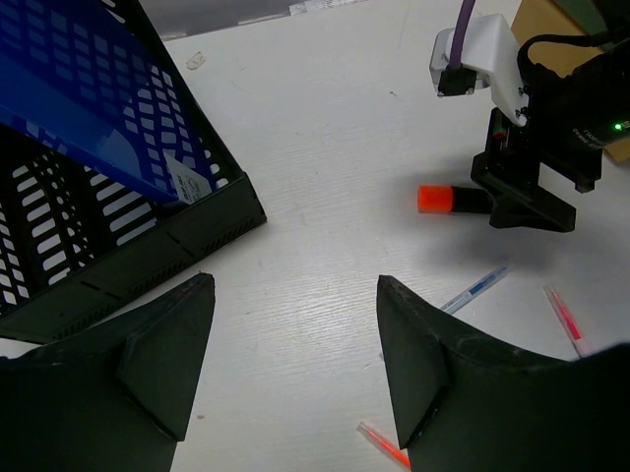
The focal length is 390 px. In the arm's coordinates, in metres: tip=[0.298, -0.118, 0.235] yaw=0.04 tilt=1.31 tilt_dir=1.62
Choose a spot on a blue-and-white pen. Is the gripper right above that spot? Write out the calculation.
Blue-and-white pen: pixel (495, 275)
Going straight down, the gripper lands at: (320, 358)
Gap right in the image ≈ 0.171 m
Gap up in the image ≈ 0.074 m
Image right, in the arm's axes = (cos(yaw), sin(yaw)) = (cos(0.04), sin(0.04)) = (0.999, 0.040)
Image up, in the arm's axes = (-sin(yaw), cos(yaw)) = (-0.040, 0.999)
Move = gap right * image right + gap up * image up = 0.171 * (0.999, 0.040) + 0.074 * (-0.040, 0.999) = (0.168, 0.081) m
Goal = tip + move = (0.298, -0.118) + (0.168, 0.081) = (0.466, -0.037) m
Distance to move = sqrt(0.168^2 + 0.081^2) = 0.187 m
Lined up (within 0.02 m)? 0.187 >= 0.02, so no
